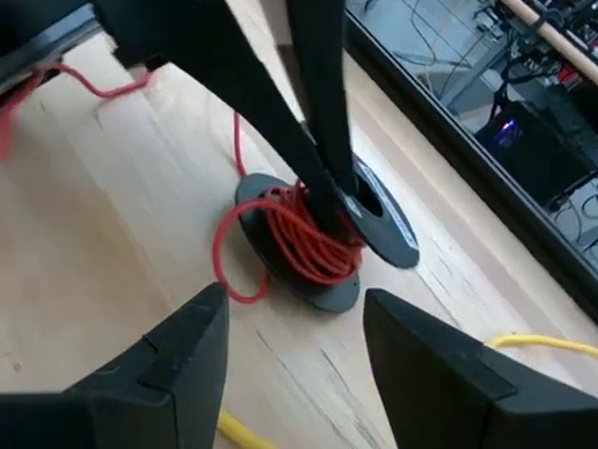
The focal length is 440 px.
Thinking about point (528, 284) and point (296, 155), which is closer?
point (296, 155)

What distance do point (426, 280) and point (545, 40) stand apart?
2131mm

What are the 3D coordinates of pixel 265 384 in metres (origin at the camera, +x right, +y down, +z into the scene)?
(-0.011, 0.050, 0.137)

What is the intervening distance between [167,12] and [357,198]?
91 mm

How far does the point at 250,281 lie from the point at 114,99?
0.315 ft

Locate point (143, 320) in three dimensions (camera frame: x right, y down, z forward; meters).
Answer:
(-0.046, 0.029, 0.126)

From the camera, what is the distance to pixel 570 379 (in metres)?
0.248

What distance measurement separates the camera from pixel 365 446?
144mm

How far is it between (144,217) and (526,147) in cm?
233.1

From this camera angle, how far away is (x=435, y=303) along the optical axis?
0.721 feet

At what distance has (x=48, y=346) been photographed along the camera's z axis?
106 millimetres

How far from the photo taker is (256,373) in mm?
138

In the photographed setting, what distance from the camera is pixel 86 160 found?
0.491ft

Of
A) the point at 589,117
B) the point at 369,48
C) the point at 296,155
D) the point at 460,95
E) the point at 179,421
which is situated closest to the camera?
the point at 179,421

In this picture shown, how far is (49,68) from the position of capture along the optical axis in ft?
0.453

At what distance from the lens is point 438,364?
0.074 meters

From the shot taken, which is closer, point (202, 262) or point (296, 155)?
point (296, 155)

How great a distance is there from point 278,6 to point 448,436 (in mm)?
101

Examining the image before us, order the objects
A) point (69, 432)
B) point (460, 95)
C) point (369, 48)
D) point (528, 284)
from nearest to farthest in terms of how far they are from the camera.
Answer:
1. point (69, 432)
2. point (528, 284)
3. point (369, 48)
4. point (460, 95)

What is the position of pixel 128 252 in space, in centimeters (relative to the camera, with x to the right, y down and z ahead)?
(-5.5, 0.9, 13.7)

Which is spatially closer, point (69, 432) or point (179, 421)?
point (69, 432)

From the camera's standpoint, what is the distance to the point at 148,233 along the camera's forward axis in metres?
0.146

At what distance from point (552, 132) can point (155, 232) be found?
91.06 inches
